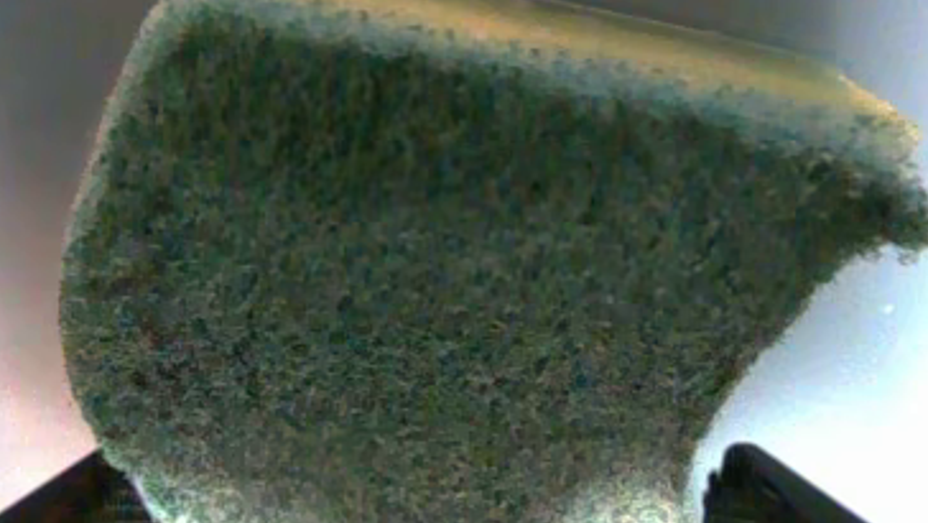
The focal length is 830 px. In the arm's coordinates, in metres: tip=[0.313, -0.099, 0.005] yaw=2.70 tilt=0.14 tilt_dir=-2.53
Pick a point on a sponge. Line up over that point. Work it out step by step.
Sponge: pixel (480, 322)
Going straight down, the gripper lands at: (426, 487)
Offset right in the image ≈ 0.004 m
Offset up in the image ≈ 0.027 m
Image right, in the arm's axes = (cos(yaw), sin(yaw)) = (cos(2.70), sin(2.70)) = (-0.904, 0.427)
Image up, in the arm's axes = (-sin(yaw), cos(yaw)) = (-0.427, -0.904)
Move = offset right × image right + offset up × image up = 0.004 × (-0.904, 0.427) + 0.027 × (-0.427, -0.904) = (-0.015, -0.023) m
Target = tip + move = (0.313, -0.099) + (-0.015, -0.023) = (0.298, -0.122) m
Length of the move = √((-0.015)² + (-0.023)²) = 0.027 m
Lined up before moving (within 0.02 m)? 0.027 ≥ 0.02, so no
